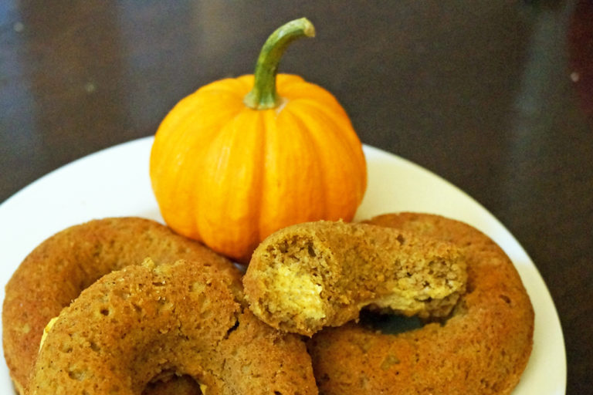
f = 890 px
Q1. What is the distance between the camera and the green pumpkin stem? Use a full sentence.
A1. The green pumpkin stem appears at a camera distance of 31.4 cm.

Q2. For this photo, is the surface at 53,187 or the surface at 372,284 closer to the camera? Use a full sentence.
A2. Between the surface at 372,284 and the surface at 53,187, the nearer to the camera turns out to be the surface at 372,284.

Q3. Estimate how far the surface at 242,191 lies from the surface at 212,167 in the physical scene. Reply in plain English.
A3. Straight-line distance, the surface at 212,167 to the surface at 242,191: 1.4 cm.

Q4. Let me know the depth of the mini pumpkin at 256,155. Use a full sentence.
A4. By my estimate, the mini pumpkin at 256,155 is 30.8 cm from the camera.

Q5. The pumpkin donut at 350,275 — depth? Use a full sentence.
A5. The distance from the camera to the pumpkin donut at 350,275 is 28.0 cm.

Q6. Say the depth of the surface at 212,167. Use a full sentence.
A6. The surface at 212,167 lies at roughly 31.0 cm from the camera.

